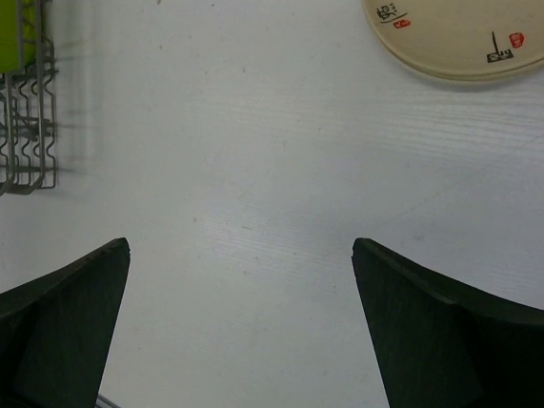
Along the gripper's pointing direction, the cream plate located at column 453, row 15 lies ahead of the fingertips by 172 millimeters.
Relative to my fingers, the cream plate located at column 453, row 15 is on my right.
